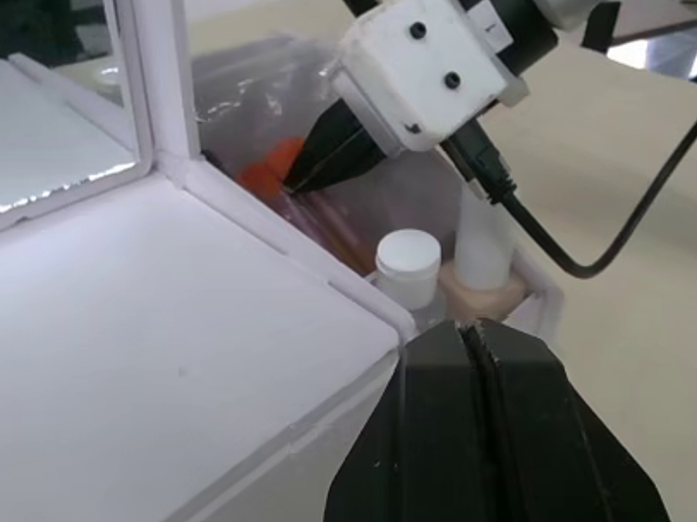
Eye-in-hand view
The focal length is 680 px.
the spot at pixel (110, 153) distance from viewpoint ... 0.25 meters
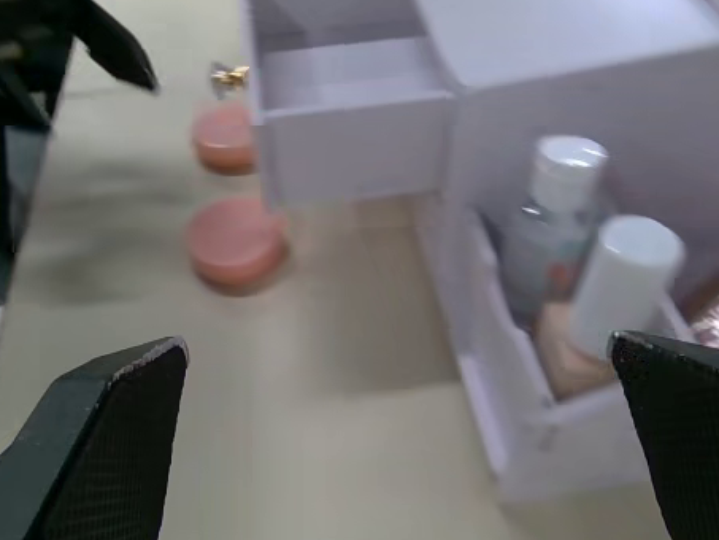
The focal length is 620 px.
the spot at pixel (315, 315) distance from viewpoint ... 0.32 meters
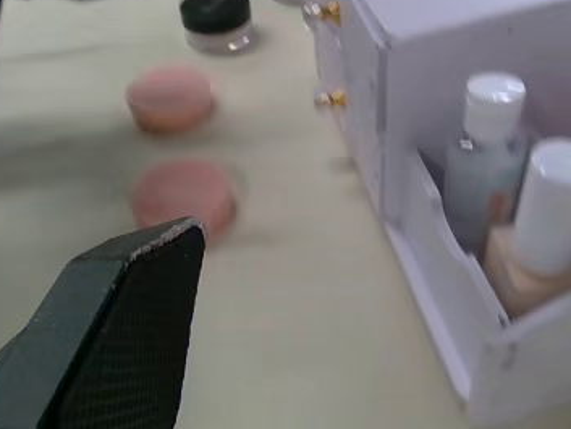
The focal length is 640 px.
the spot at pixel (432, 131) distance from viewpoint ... 0.29 meters
